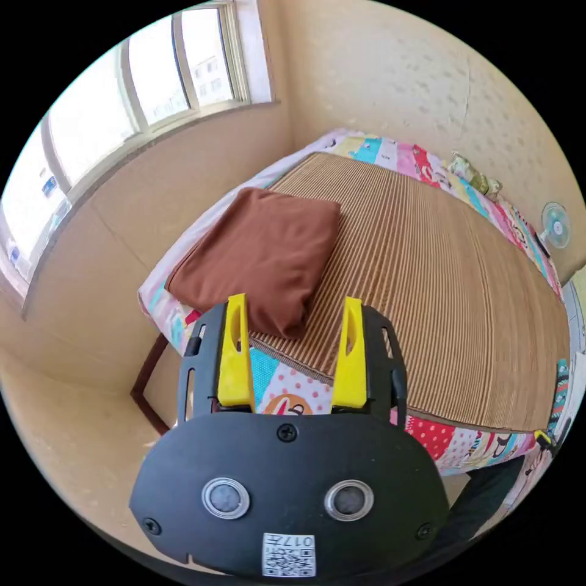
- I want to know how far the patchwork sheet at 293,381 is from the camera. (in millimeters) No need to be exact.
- From the lens, the patchwork sheet at 293,381 is about 285 millimetres away.
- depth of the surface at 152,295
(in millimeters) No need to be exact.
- The surface at 152,295 has a depth from the camera of 361 millimetres.
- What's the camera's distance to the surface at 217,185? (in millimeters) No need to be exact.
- The distance between the lens and the surface at 217,185 is 1023 millimetres.
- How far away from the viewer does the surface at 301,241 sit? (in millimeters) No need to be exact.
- In this image, the depth of the surface at 301,241 is roughly 335 millimetres.
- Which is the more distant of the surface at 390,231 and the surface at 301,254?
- Between the surface at 390,231 and the surface at 301,254, the object deeper in the scene is the surface at 390,231.
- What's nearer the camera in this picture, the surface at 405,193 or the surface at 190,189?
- Between the surface at 405,193 and the surface at 190,189, the one more in the foreground is the surface at 405,193.
